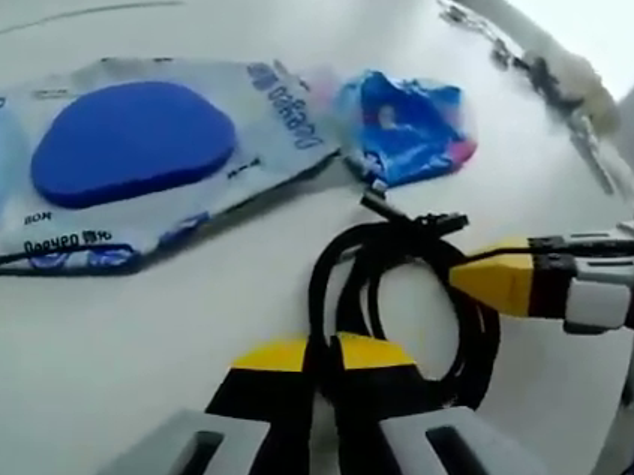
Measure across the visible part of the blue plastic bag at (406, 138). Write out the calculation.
Actual size ≈ 7.1 cm
Opposite edges: (393, 81), (417, 181)
Apparent size = √((417 - 393)² + (181 - 81)²) = 103 px
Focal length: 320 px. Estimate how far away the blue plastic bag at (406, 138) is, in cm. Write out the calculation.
Distance = focal length × actual size / apparent size = 320 × 7.1 / 103 = 22.1 cm
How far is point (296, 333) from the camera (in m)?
0.12
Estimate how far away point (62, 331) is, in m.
0.09
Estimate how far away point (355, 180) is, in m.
0.19
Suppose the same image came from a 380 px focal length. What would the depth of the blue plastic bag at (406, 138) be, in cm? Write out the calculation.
Distance = focal length × actual size / apparent size = 380 × 7.1 / 103 = 26.2 cm
